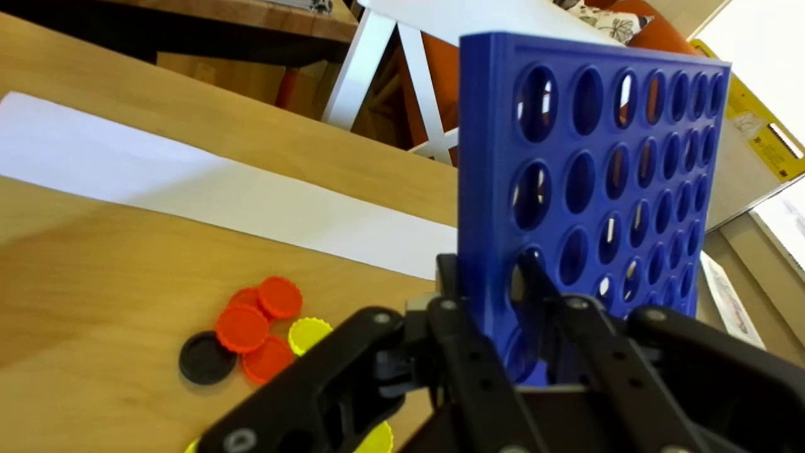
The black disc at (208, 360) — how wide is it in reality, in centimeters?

3.0

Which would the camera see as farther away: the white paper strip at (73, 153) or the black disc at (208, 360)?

white paper strip

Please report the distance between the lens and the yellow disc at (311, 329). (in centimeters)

30.7

